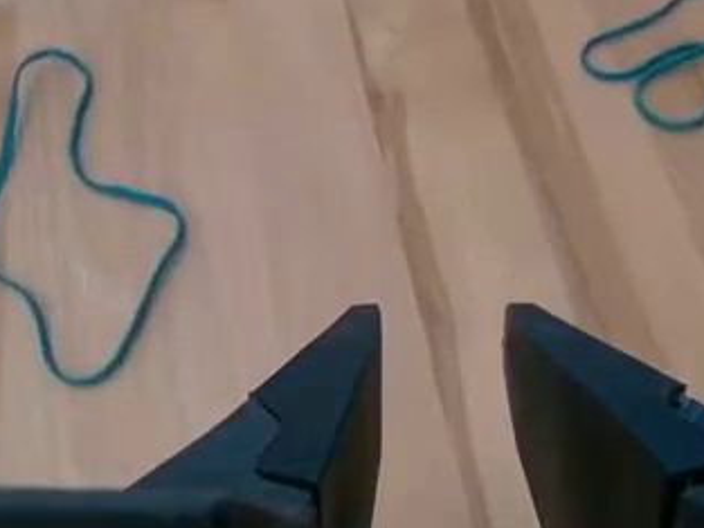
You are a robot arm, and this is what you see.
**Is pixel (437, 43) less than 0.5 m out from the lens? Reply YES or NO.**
YES

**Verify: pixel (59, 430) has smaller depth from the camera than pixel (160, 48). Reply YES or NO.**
YES

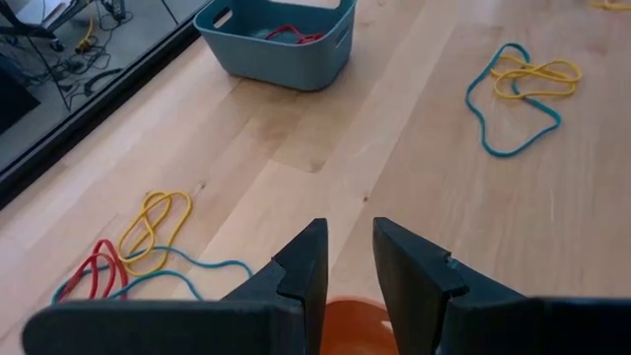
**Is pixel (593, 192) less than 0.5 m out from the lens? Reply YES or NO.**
YES

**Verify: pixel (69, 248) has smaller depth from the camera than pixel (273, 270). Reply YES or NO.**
NO

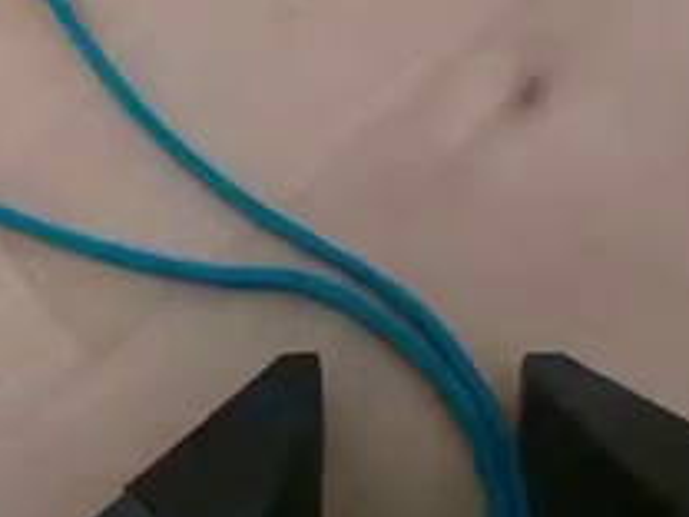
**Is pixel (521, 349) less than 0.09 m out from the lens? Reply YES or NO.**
NO

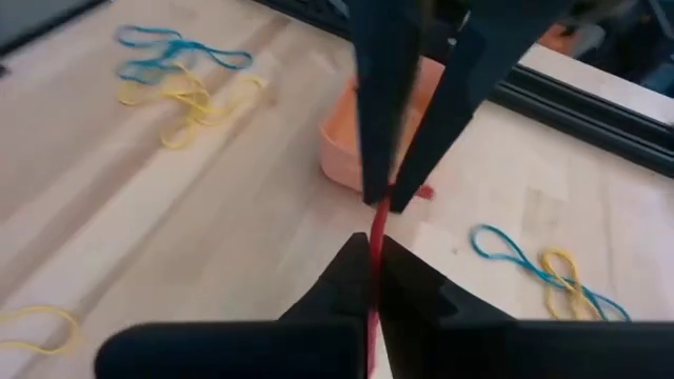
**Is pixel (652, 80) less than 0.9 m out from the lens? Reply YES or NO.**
NO

